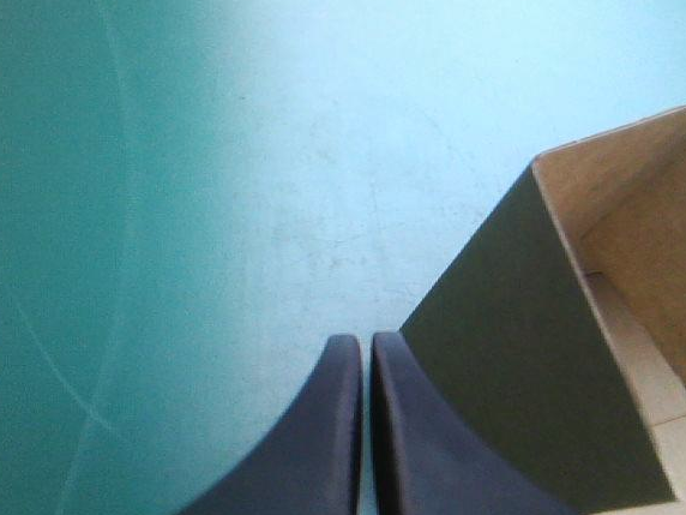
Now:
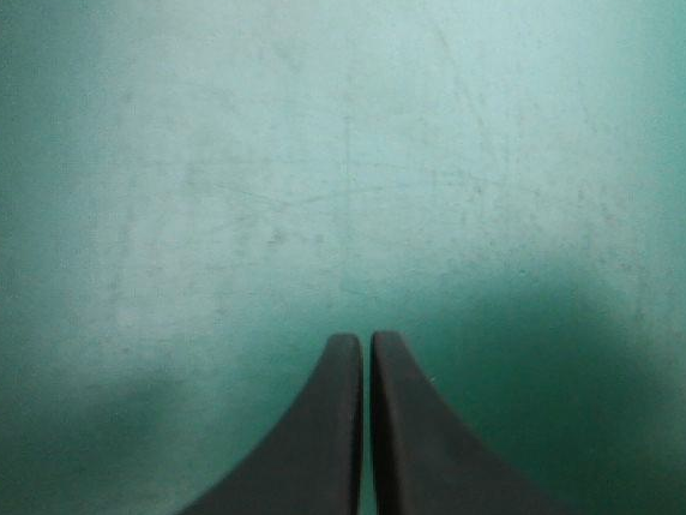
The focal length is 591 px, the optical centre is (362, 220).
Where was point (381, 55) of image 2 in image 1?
[391, 142]
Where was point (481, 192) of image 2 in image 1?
[481, 215]
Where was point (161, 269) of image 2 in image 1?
[265, 288]
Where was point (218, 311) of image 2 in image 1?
[303, 309]
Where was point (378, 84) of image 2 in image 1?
[391, 160]
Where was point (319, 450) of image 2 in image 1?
on the gripper
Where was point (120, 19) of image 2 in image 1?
[226, 156]
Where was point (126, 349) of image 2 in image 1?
[250, 335]
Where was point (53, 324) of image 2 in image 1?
[208, 324]
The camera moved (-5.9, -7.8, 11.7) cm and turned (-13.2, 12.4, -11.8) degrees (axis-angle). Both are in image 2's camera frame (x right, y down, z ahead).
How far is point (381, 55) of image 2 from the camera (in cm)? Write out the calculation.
Same point in image 1: (391, 142)
Lens distortion: small
Without the rotation = (391, 142) rotated by (13.2, -12.4, 11.8) degrees = (292, -10)
Shift in x = 292 − 381 = -89 px
Pixels from centre = 292 − 362 = -70 px
Depth = (focal length × move right − pixels from centre × move ahead) / shift = (591 × (-5.9) − (-70) × 11.7) / (-89) = (-3486.9 − (-819)) / (-89) = -2667.9 / (-89) = 30.0 cm
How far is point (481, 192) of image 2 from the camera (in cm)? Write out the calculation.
Same point in image 1: (481, 215)
Lens distortion: small
Without the rotation = (481, 215) rotated by (13.2, -12.4, 11.8) degrees = (366, 90)
Shift in x = 366 − 481 = -115 px
Pixels from centre = 366 − 362 = 4 px
Depth = (focal length × move right − pixels from centre × move ahead) / shift = (591 × (-5.9) − 4 × 11.7) / (-115) = (-3486.9 − 46.8) / (-115) = -3533.7 / (-115) = 30.7 cm
